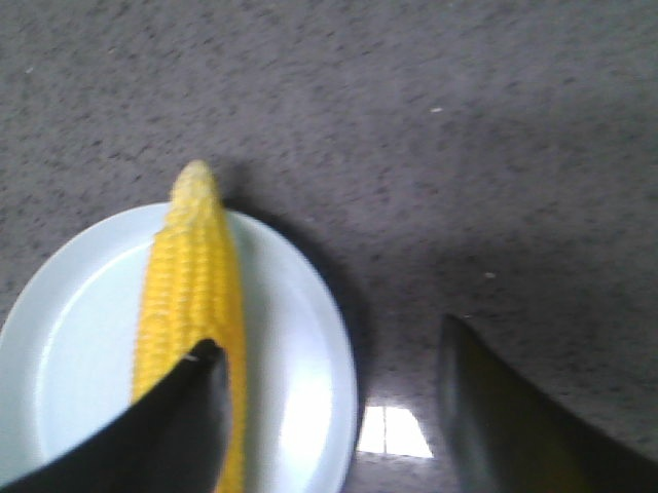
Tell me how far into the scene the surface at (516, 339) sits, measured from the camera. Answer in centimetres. 22.3 centimetres
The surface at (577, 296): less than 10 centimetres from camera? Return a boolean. false
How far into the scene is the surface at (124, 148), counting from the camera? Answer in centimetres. 27.3 centimetres
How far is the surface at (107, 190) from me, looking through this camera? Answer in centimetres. 27.2 centimetres
